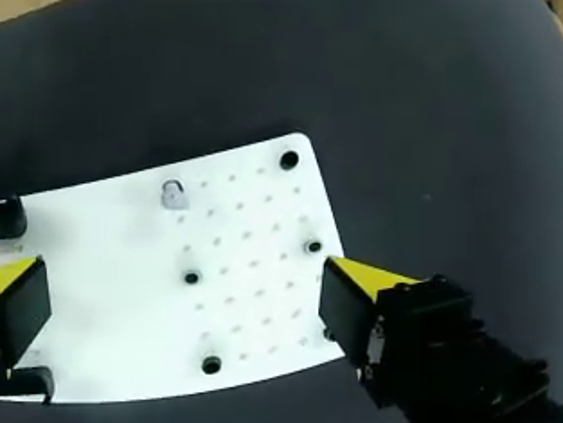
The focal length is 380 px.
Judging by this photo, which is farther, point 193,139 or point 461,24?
point 461,24

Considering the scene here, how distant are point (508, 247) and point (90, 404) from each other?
334 mm

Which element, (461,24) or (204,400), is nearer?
(204,400)

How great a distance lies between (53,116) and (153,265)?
14.4 cm

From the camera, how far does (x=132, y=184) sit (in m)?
0.244

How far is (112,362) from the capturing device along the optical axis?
0.741 ft

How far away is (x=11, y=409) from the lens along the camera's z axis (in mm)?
211

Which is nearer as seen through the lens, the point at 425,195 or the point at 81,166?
the point at 81,166

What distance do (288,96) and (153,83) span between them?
103mm

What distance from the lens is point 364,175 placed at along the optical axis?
270mm

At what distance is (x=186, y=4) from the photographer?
27.8 centimetres

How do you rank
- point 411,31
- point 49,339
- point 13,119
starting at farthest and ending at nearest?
point 411,31 → point 13,119 → point 49,339

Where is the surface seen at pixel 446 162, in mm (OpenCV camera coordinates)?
(132, -31, 280)

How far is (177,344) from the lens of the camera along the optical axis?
23.4cm

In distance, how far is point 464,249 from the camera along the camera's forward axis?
27.2 centimetres

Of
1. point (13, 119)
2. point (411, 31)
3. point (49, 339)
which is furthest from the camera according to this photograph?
point (411, 31)

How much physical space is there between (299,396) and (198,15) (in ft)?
0.994

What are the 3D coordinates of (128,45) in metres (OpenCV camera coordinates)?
(-0.121, -0.132, 0.267)

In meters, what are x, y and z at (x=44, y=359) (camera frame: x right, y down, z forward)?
(-0.156, 0.115, 0.218)

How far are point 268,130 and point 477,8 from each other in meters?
0.262

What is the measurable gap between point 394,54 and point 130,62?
0.218m

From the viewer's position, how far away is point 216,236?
0.809ft

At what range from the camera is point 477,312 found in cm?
26.6
